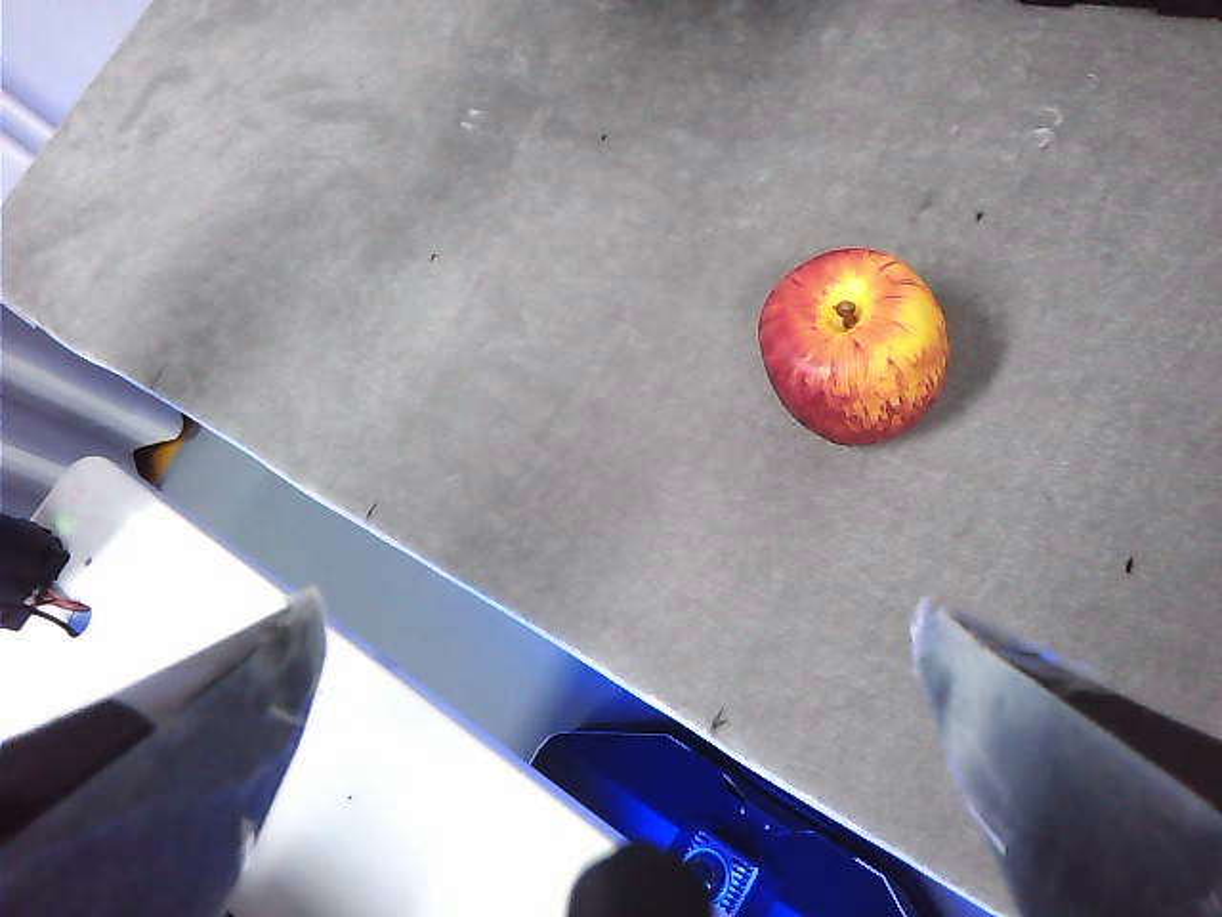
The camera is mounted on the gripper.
Query: With the gripper opened to 4 cm, will the apple fit between the fingers?
Result: No
